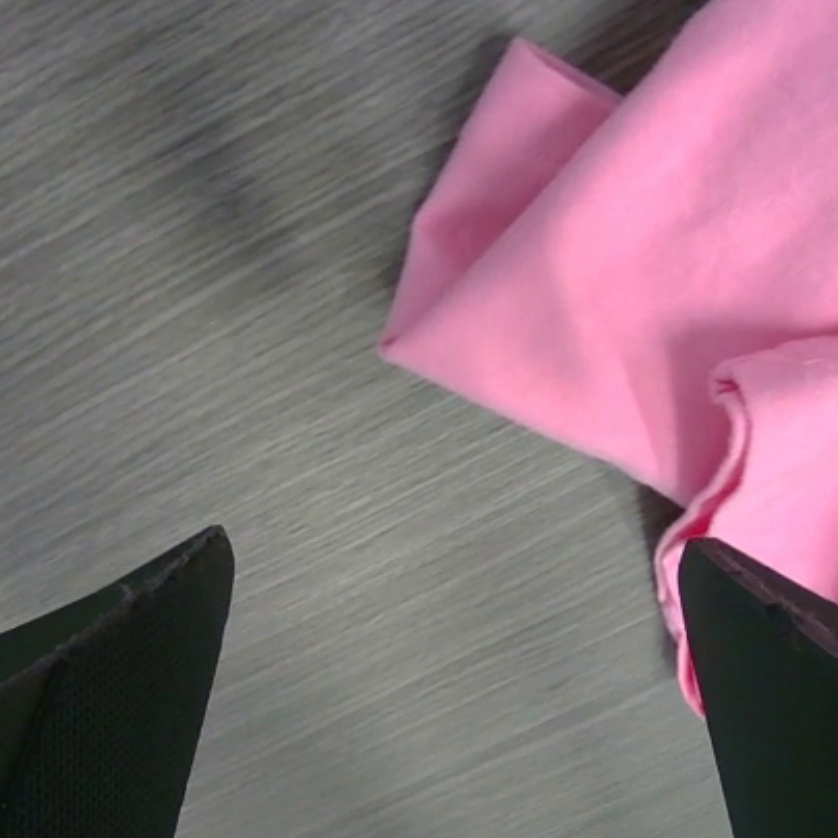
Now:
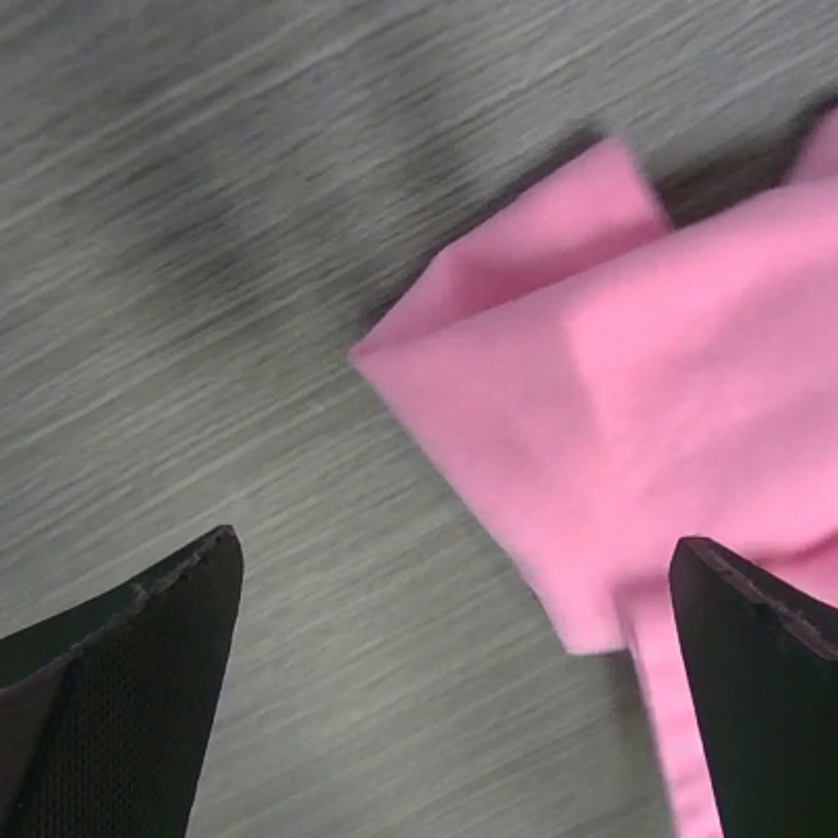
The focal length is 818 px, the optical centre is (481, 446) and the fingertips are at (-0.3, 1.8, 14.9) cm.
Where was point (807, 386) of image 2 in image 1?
[816, 199]
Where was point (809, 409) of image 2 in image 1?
[826, 223]
